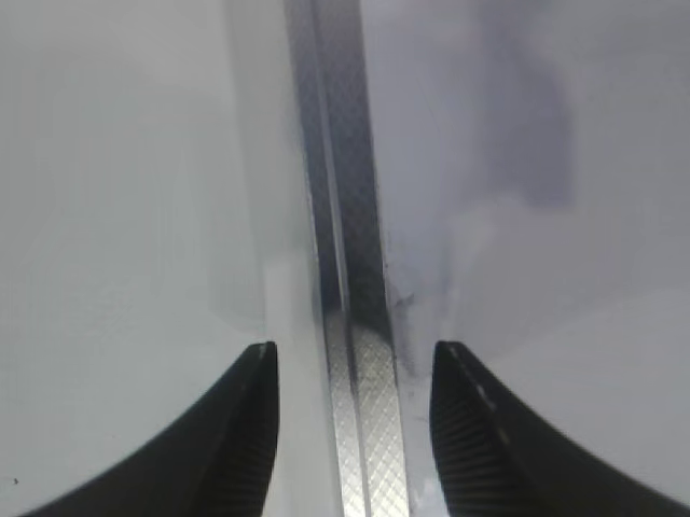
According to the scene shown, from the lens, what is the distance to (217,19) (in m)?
0.126

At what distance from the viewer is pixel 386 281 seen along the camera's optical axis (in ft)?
0.433

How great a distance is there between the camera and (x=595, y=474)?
70mm

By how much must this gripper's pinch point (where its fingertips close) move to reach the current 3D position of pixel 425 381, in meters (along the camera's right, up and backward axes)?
(0.018, -0.004, -0.014)

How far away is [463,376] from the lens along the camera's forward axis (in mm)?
98

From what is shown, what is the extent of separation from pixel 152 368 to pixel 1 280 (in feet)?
0.139

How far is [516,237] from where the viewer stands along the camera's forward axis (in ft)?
0.431

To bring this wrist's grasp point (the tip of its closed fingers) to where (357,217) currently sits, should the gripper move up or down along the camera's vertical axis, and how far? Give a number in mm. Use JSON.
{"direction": "up", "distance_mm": 38}

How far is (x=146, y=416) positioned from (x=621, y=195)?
13.1 centimetres

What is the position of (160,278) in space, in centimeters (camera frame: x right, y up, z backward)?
(-4.6, -0.9, -13.2)

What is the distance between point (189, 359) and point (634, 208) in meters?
0.117

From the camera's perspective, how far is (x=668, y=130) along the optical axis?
5.11 inches

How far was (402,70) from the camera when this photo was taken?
0.126 metres

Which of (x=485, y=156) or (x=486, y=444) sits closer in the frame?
(x=486, y=444)

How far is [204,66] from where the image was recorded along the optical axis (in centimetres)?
12.7

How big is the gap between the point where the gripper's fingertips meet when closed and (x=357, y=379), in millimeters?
15

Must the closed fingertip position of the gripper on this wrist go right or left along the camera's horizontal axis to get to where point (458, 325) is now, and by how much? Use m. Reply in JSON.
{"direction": "right", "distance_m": 0.026}

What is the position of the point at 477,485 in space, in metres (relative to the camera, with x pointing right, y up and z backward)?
(0.021, -0.039, -0.086)

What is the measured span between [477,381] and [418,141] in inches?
2.33

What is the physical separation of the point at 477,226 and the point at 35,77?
111mm

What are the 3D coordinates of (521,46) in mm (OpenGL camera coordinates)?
(42, 46, -126)

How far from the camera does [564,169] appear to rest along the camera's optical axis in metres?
0.130

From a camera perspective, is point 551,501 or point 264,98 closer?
point 551,501

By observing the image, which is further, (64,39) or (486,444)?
(64,39)

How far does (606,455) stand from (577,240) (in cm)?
5.7
